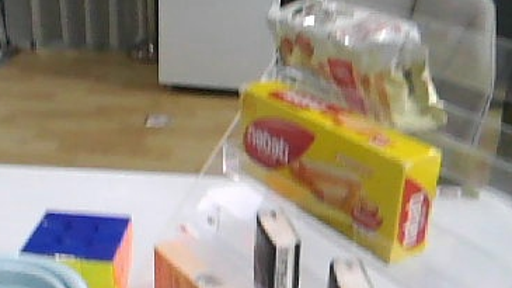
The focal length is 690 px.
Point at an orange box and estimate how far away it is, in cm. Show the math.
Pixel: (365, 177)
Endpoints: (314, 214), (357, 114)
Apparent span = sqrt((357 - 314)^2 + (214 - 114)^2) = 109 px
Real span ≈ 8.7 cm
Depth = focal length * real span / apparent span = 690 * 8.7 / 109 = 55.1 cm
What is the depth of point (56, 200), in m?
0.90
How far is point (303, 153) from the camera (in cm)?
56.1
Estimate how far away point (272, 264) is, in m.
0.55
